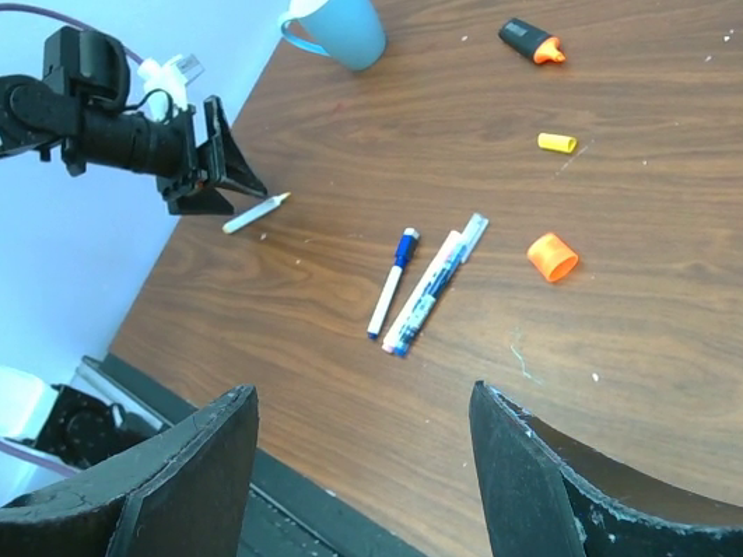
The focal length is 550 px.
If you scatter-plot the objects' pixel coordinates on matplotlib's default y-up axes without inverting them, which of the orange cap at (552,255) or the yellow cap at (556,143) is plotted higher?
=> the orange cap
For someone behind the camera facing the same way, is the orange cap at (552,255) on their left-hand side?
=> no
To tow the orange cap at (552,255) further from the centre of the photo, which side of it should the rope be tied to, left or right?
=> right
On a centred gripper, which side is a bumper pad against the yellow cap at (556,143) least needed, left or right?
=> left
